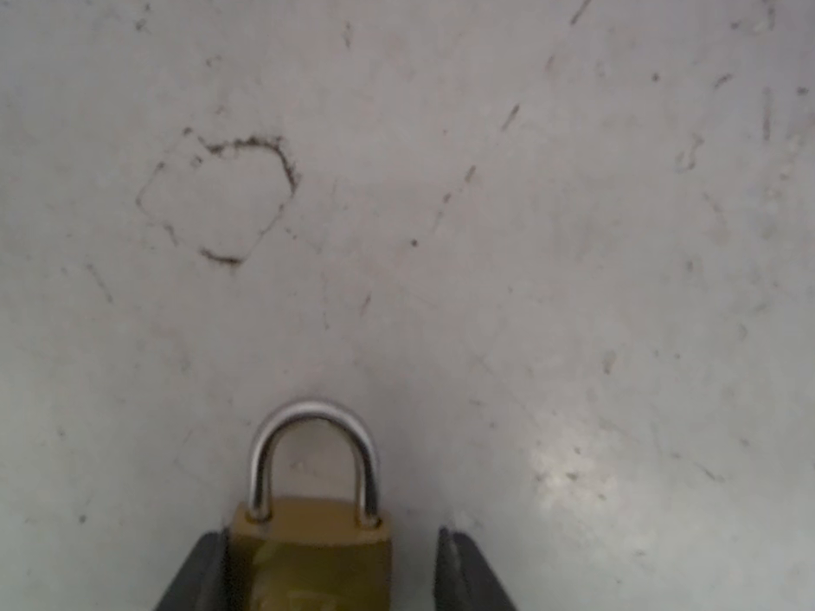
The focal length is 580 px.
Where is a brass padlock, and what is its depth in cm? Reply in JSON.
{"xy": [305, 546], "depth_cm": 8.8}
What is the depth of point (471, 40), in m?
0.086
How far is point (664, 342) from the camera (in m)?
0.090
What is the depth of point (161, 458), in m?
0.097
